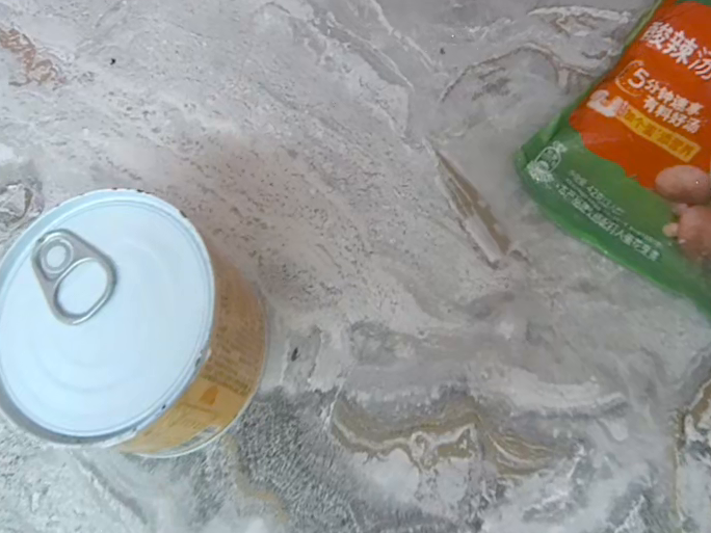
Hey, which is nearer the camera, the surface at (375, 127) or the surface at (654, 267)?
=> the surface at (654, 267)
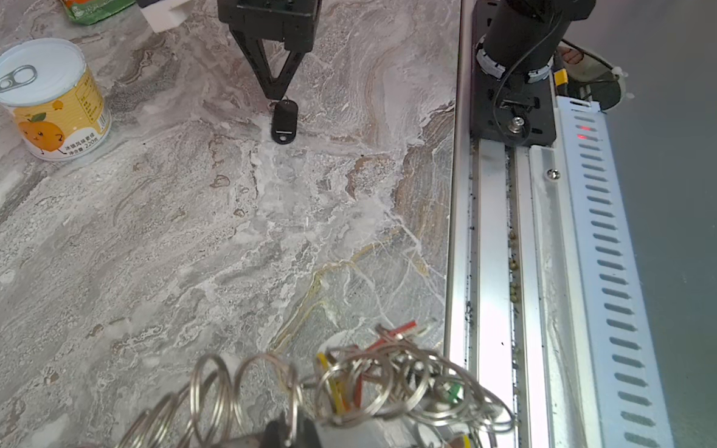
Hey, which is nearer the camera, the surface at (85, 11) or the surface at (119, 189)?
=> the surface at (119, 189)
